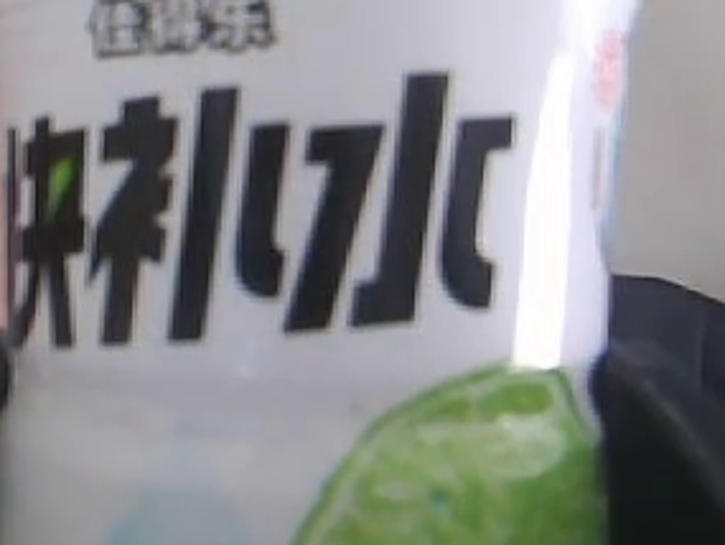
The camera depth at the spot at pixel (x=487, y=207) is 9.2 centimeters.
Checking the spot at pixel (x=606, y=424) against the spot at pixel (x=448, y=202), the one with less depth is the spot at pixel (x=448, y=202).
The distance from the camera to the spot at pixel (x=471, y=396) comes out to 9.3 centimeters.
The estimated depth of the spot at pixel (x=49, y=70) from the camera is 9.3 centimeters.
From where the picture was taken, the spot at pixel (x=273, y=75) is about 8.8 centimeters away.
